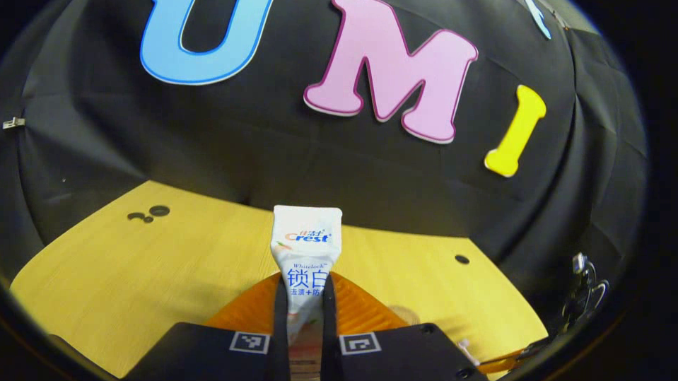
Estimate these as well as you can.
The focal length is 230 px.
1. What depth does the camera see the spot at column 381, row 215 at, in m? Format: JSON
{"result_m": 0.581}
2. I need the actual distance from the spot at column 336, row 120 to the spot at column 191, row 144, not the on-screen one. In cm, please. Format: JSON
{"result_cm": 32.6}
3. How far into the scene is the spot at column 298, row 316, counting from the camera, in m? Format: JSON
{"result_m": 0.103}
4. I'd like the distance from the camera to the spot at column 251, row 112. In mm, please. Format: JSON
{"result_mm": 393}
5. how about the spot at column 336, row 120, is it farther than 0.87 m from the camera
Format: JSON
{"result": false}
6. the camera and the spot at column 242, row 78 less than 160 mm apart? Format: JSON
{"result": false}
